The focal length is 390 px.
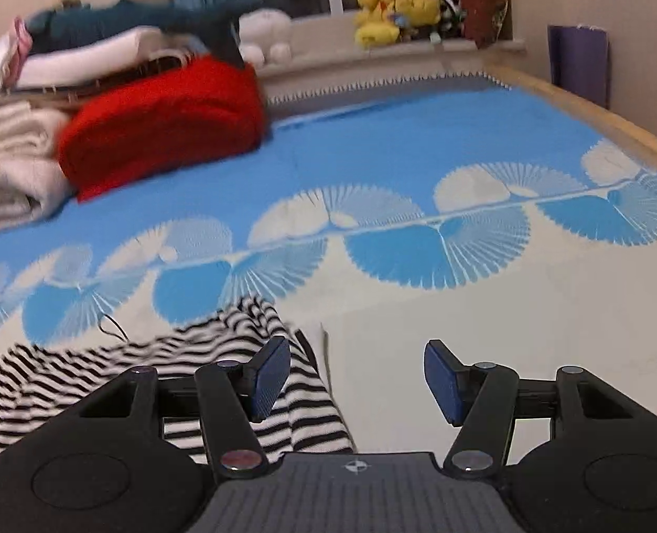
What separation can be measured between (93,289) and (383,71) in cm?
116.0

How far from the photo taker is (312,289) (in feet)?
1.547

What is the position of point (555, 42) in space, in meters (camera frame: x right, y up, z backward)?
(0.735, 0.742, -0.978)

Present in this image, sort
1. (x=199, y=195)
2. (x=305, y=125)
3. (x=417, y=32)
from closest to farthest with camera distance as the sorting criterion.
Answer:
(x=199, y=195) → (x=305, y=125) → (x=417, y=32)

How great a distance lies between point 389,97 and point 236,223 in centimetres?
73.2

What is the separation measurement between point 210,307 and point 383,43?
3.824ft

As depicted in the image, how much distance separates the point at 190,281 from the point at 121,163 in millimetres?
568

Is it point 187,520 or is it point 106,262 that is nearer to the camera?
point 187,520

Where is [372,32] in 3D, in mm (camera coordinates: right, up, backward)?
(140, 820, -1198)

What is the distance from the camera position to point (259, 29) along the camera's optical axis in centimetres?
120.5

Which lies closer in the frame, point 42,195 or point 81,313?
point 81,313

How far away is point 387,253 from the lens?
50.1 cm

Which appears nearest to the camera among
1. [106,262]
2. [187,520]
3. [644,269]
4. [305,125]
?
[187,520]

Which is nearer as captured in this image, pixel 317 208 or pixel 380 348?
pixel 380 348

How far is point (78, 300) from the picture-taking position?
55.3 centimetres

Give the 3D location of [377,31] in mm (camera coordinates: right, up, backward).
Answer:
(160, 824, -1196)

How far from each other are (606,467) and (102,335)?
1.828 ft

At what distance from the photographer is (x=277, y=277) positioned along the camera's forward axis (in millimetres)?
507

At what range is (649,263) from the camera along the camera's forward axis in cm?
37.1

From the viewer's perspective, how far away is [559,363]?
1.021ft

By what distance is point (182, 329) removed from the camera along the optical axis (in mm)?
398

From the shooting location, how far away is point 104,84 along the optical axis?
2.797ft

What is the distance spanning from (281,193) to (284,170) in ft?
0.353
